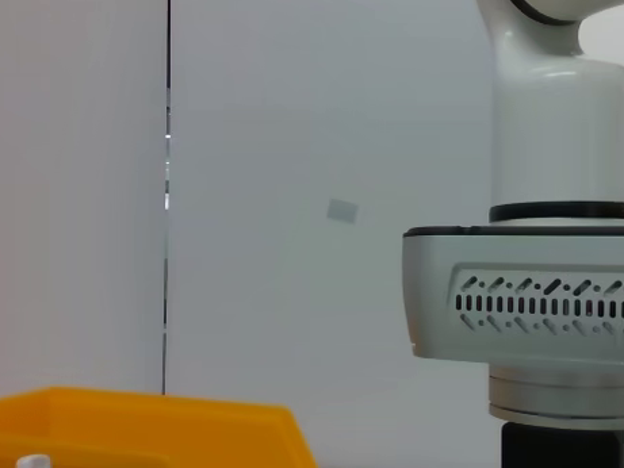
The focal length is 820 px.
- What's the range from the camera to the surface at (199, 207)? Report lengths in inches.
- 35.1 inches
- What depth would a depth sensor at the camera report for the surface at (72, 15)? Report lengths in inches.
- 29.7 inches
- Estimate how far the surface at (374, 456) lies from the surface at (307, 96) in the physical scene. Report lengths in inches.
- 14.7 inches
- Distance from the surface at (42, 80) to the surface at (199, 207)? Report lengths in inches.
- 9.1 inches
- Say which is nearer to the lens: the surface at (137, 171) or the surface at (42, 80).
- the surface at (42, 80)
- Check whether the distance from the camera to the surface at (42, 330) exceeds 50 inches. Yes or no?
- no
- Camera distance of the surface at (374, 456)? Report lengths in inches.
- 32.6 inches
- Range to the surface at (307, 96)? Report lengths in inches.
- 33.6 inches
